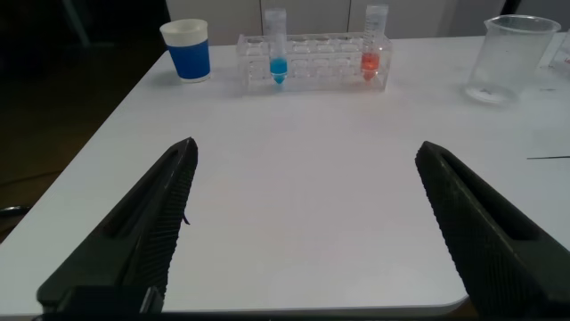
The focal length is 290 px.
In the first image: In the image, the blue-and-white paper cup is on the left.
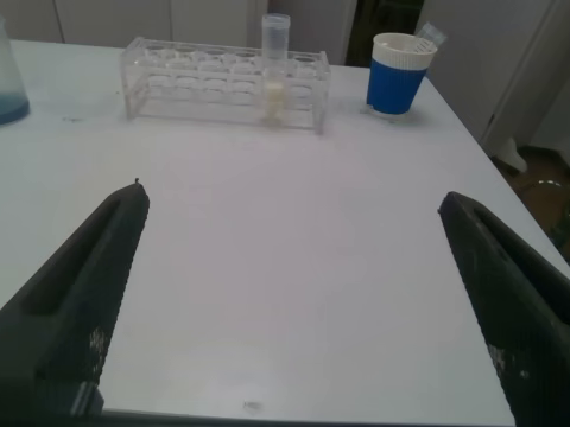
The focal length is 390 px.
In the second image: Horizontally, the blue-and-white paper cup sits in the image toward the right.
